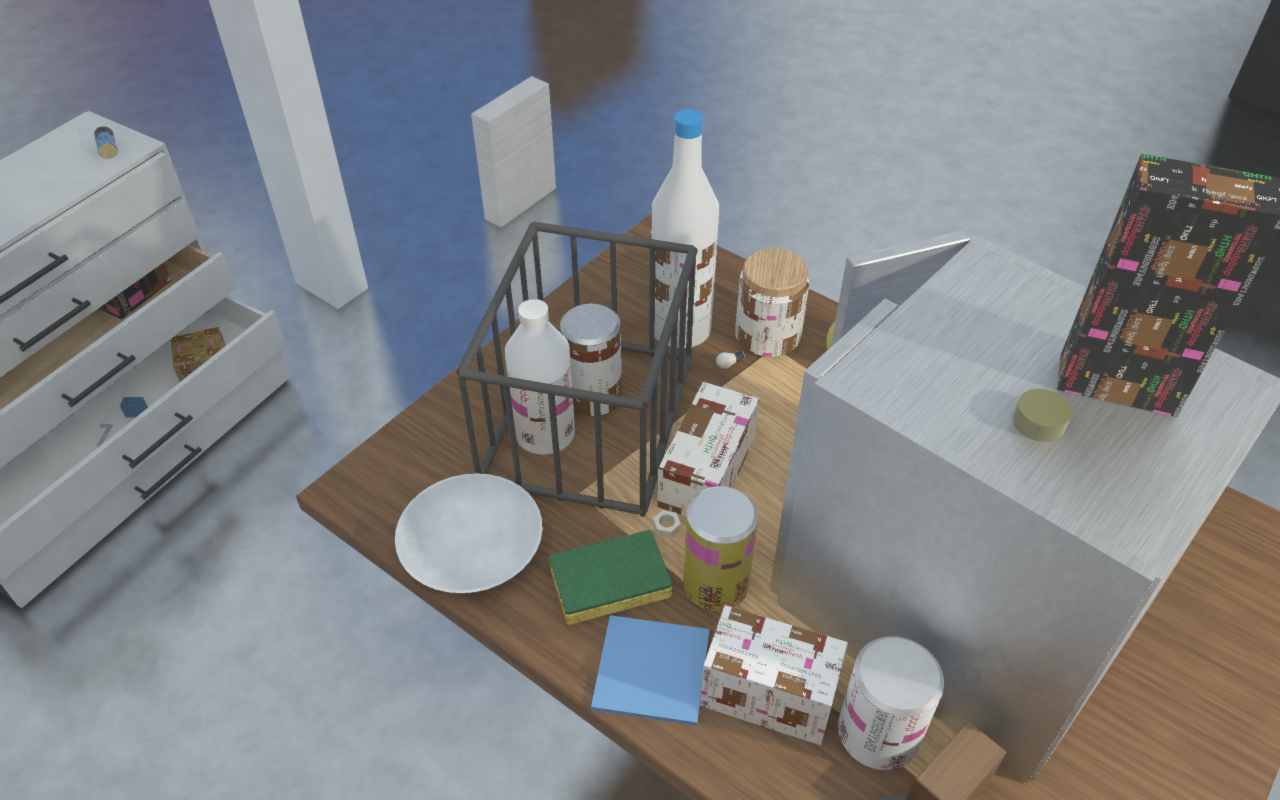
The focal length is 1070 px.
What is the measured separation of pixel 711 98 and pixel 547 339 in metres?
2.214

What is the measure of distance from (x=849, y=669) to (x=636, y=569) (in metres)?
0.226

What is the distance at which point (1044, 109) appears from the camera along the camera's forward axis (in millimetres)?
3095

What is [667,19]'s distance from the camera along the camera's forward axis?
3.457 m

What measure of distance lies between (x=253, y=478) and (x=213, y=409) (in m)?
0.163

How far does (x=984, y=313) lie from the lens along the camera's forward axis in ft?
2.929

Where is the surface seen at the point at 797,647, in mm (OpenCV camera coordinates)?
(139, 219, 950)

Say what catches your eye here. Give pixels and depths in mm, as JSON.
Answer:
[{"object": "box", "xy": [772, 674], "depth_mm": 932}, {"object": "tile", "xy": [651, 670], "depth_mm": 1014}]

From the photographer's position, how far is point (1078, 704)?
33.26 inches

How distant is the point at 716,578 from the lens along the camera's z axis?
1017 mm

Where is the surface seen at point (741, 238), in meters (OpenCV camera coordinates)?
(0.254, -0.405, 2.690)

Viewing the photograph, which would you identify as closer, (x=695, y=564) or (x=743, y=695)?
(x=743, y=695)

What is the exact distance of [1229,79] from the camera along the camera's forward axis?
3207 mm

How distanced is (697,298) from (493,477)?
1.070 ft

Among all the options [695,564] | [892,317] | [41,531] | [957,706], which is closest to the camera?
[892,317]

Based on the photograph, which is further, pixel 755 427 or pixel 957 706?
pixel 755 427

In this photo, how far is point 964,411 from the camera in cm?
81.7

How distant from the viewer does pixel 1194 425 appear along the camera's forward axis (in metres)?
0.808
